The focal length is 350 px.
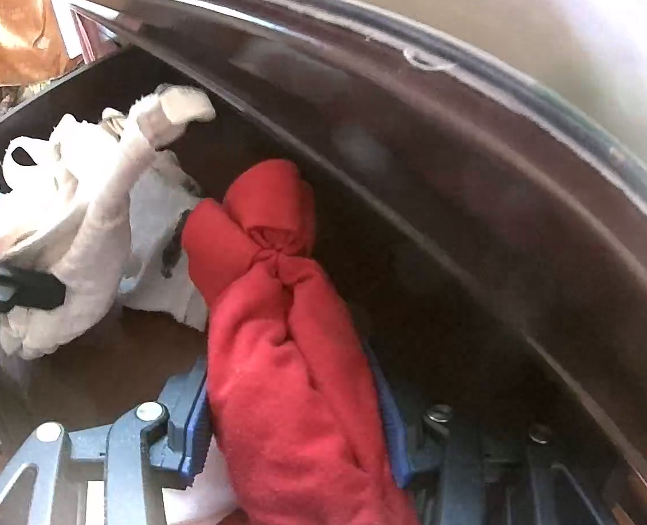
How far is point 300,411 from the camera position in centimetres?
8.5

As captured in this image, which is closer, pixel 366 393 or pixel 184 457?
pixel 184 457

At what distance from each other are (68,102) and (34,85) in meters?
2.04

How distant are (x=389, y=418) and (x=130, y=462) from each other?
0.07 m

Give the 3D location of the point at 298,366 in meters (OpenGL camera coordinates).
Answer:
(-0.006, -0.028, -0.092)

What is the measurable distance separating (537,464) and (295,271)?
0.294 ft

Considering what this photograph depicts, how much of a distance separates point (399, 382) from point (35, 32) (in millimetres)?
2186

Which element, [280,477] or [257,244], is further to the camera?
[257,244]

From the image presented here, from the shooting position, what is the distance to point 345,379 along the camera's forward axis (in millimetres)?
95

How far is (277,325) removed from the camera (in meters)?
0.10

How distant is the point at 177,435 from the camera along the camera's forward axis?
74 millimetres

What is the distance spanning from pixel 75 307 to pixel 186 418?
10.2 centimetres

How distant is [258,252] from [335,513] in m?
0.08

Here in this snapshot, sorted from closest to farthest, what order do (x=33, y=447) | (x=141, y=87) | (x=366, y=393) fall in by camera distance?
1. (x=33, y=447)
2. (x=366, y=393)
3. (x=141, y=87)

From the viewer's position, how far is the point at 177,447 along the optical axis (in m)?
0.07

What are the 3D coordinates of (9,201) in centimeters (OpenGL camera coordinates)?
(-15.2, 2.9, -11.8)

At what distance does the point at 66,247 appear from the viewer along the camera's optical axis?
129mm

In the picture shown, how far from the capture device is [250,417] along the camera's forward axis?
0.08 m

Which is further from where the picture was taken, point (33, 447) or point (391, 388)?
point (391, 388)

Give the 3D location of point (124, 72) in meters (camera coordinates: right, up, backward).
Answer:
(-0.165, 0.160, -0.230)

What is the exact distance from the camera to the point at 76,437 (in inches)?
2.61

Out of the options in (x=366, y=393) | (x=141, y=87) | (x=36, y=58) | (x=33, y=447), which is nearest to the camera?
(x=33, y=447)

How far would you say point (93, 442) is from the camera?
67 mm
